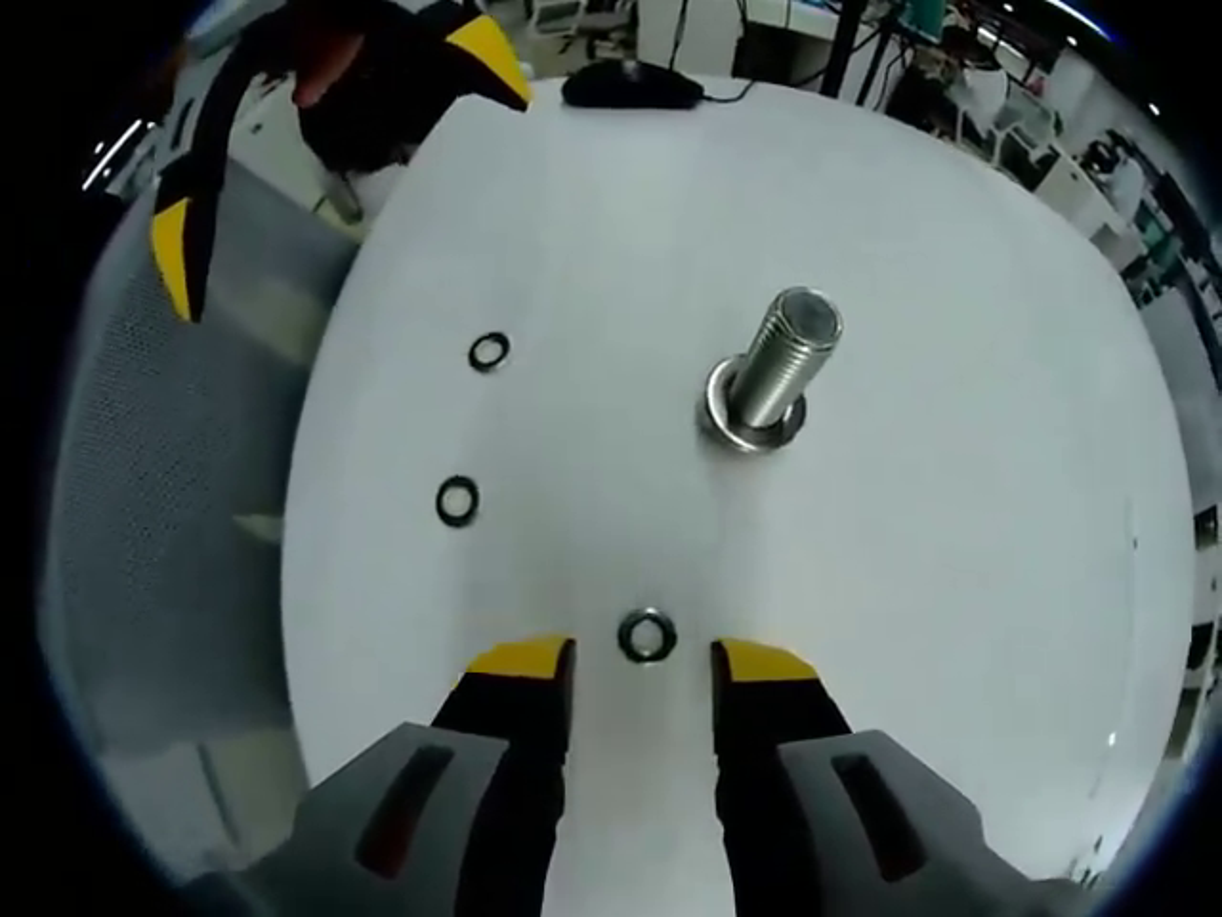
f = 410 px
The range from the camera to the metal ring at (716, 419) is 131mm.
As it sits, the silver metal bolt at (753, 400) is 67mm tall.
